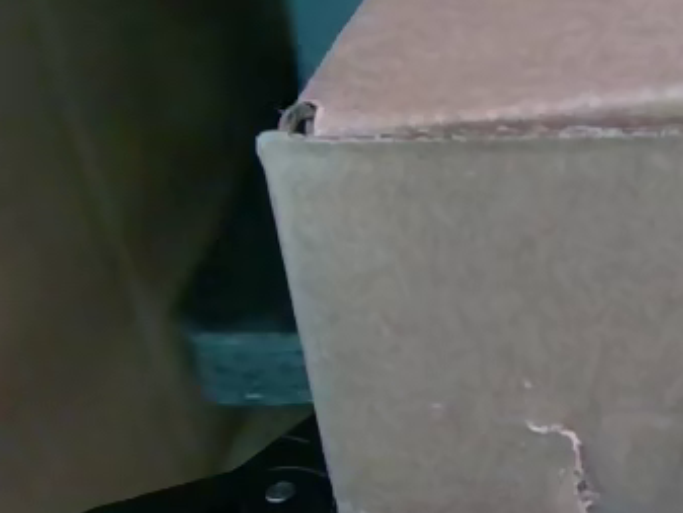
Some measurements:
1. Guess how far the spot at (118, 402) is from the lens. Give it in mm. Format: JSON
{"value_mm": 378}
2. Report the depth value at the spot at (189, 461). Give it in mm. Format: JSON
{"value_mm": 439}
3. what's the real distance the spot at (205, 321) to the spot at (104, 82)
Give it in mm. Format: JSON
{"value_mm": 111}
4. Tell me how far into the scene the spot at (205, 321) sits, measured from the camera. Give it in mm. Format: JSON
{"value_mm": 424}
5. Estimate the camera's range to the spot at (104, 82). Give it in mm. Format: JSON
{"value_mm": 386}
6. Estimate the camera's range to the spot at (199, 465). Give it in mm. Format: JSON
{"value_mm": 448}
7. How far does the spot at (130, 71) lie from the point of view of this shot? Give it in mm. Format: JSON
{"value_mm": 405}
